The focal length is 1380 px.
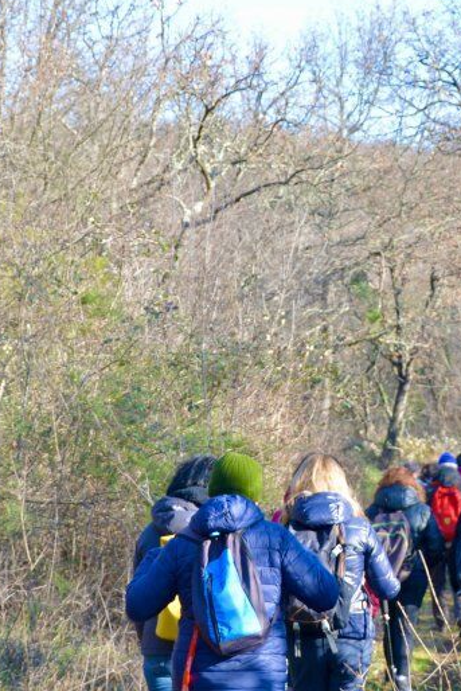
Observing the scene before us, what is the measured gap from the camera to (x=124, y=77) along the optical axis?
18489mm

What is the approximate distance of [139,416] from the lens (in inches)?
477

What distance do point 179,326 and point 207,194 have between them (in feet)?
19.9

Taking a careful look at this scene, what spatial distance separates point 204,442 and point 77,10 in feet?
28.7

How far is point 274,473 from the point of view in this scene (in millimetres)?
13569

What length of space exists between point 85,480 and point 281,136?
11587 mm

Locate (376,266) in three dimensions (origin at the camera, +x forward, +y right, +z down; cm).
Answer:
(2814, 299, -161)

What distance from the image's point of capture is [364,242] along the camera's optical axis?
89.6 ft

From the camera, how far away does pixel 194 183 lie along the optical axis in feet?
67.7

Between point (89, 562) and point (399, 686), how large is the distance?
2803mm

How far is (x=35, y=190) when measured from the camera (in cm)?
1414

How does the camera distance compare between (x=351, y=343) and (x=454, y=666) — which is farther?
(x=351, y=343)

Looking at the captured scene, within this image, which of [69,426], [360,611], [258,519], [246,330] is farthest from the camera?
[246,330]

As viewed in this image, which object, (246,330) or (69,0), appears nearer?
(246,330)

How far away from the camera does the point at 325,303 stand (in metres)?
25.3

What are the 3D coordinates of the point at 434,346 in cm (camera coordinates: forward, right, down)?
(2952, 439, 1)

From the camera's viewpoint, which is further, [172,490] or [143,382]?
[143,382]

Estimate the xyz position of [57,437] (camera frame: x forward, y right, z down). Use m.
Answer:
(11.69, -1.45, 0.77)

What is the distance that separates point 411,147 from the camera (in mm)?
23869

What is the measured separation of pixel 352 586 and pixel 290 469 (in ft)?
19.7

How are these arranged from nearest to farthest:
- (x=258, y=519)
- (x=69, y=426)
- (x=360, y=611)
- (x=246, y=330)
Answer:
(x=258, y=519) → (x=360, y=611) → (x=69, y=426) → (x=246, y=330)

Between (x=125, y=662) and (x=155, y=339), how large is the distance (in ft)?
14.3

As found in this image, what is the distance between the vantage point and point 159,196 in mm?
18590
